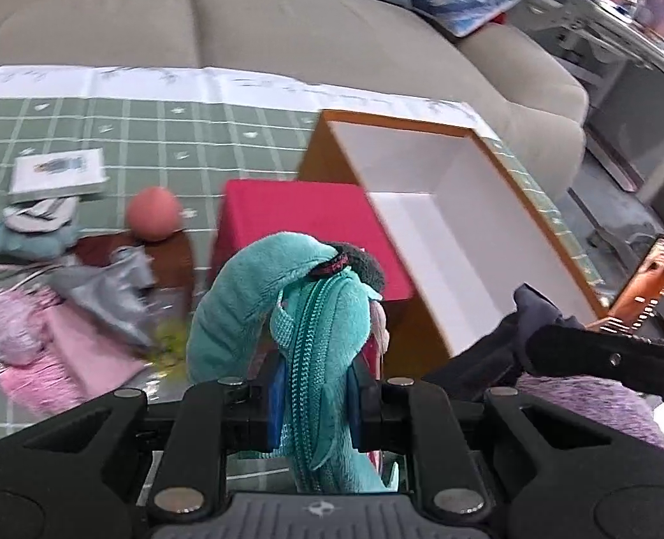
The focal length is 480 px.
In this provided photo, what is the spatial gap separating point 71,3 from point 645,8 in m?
2.135

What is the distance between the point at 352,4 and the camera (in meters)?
1.029

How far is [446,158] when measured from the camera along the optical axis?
1.858 feet

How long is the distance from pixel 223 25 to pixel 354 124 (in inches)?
18.70

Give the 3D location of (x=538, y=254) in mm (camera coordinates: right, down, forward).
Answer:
(216, -14, 468)

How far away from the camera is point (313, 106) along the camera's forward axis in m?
0.669

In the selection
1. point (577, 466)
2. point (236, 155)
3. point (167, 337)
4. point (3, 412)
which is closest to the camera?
point (577, 466)

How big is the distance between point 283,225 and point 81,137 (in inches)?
12.43

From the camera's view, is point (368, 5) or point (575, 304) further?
point (368, 5)

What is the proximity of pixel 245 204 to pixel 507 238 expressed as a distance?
1.028ft

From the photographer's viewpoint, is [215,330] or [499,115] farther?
[499,115]

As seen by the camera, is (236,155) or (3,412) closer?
(3,412)

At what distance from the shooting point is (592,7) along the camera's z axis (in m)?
1.013

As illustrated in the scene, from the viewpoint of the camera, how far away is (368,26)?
3.121 feet

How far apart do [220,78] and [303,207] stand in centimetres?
40.5

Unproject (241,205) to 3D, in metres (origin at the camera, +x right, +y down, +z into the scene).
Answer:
(-0.063, -0.044, 0.323)

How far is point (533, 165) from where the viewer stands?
110.1cm

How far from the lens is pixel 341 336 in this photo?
0.141 meters

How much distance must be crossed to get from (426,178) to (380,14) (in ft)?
2.264

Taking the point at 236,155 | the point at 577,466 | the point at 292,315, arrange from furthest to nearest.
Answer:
the point at 236,155
the point at 292,315
the point at 577,466

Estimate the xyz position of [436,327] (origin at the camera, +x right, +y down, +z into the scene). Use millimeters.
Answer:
(70, 39, 313)

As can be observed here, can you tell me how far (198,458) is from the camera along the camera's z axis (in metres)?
0.072

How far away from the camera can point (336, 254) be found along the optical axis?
155 millimetres
